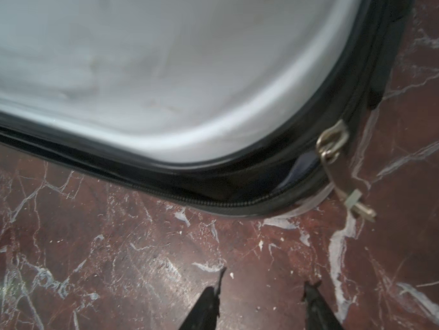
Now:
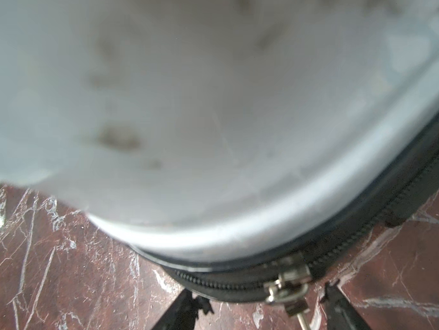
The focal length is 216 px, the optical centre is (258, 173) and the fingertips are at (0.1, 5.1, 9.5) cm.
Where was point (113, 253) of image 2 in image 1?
[144, 275]
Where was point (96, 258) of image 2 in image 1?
[127, 291]
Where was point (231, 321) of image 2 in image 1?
[285, 255]
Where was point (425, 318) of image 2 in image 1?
[423, 160]
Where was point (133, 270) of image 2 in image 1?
[173, 275]
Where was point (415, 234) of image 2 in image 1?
[390, 108]
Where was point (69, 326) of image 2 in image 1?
out of view
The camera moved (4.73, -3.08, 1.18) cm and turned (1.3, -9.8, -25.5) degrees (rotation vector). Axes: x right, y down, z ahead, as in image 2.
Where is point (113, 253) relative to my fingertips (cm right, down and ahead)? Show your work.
In image 1: (144, 275)
Lens distortion: small
Without the rotation = (144, 275) rotated by (-1.3, 9.8, 25.5) degrees = (156, 225)
Shift in x = 156 - 113 = 43 px
Pixels from centre = 156 - 258 = -102 px
Depth = (focal length * move right - pixels from centre * move ahead) / shift = (216 * 4.73 - (-102) * 1.18) / 43 = (1021.68 - (-120.36)) / 43 = 1142.04 / 43 = 26.6 cm
Right of the camera ≈ -17.8 cm
Down from the camera ≈ 9.1 cm
From the fingertips = (right, down, depth) - fingertips = (-17.8, 9.1, 26.6) - (0.1, 5.1, 9.5) = (-17.9, 4.0, 17.1) cm
Between the fingers? no
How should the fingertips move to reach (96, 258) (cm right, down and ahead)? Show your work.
In image 1: (127, 291)
Lens distortion: small, but non-square pixels can throw off triangulation
Depth by eye ≈ 26.0 cm
Right of the camera ≈ -19.5 cm
Down from the camera ≈ 9.5 cm
From the fingertips = (right, down, depth) - fingertips = (-19.5, 9.5, 26.0) - (0.1, 5.1, 9.5) = (-19.6, 4.4, 16.5) cm
Between the fingers? no
